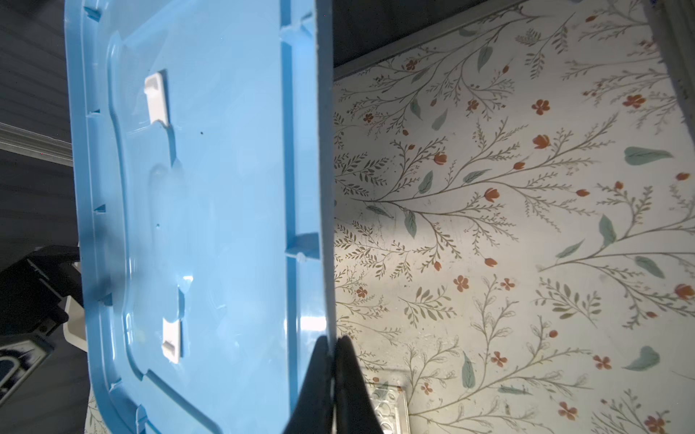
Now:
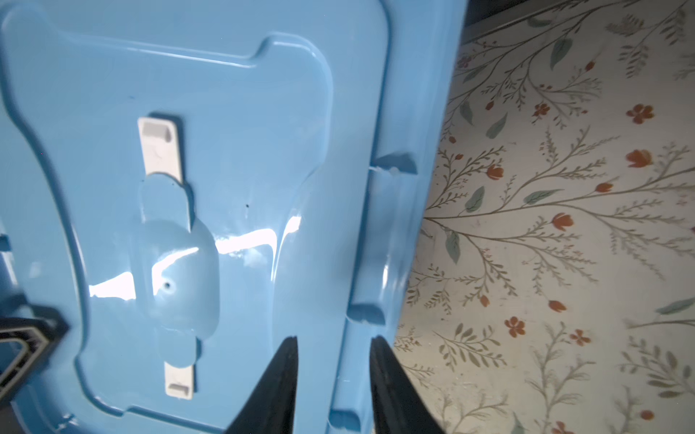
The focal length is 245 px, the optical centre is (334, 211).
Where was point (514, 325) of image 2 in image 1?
[460, 282]
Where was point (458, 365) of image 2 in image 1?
[420, 322]
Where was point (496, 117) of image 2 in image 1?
[438, 112]
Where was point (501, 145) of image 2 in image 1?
[444, 136]
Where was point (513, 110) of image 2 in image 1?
[451, 106]
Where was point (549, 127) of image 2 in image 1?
[478, 119]
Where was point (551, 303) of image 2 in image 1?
[486, 260]
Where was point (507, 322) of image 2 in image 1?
[455, 281]
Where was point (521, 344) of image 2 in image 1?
[466, 296]
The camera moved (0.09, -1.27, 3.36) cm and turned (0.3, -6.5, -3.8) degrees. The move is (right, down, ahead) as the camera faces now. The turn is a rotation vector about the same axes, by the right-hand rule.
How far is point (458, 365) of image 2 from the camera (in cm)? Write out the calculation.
In image 1: (420, 322)
Lens distortion: small, but non-square pixels can throw off triangulation
Depth ≈ 25.6 cm
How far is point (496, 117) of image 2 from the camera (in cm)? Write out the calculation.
In image 1: (438, 112)
Lens distortion: small
Without the rotation = (438, 112) rotated by (-0.3, 6.5, 3.8) degrees = (479, 116)
Disparity in x = 479 - 496 = -17 px
Pixels from centre = 479 - 334 = 145 px
Depth = (focal length * move right - pixels from centre * move ahead) / disparity = (245 * 0.09 - 145 * 3.36) / (-17) = (22.05 - 487.2) / (-17) = -465.15 / (-17) = 27.4 cm
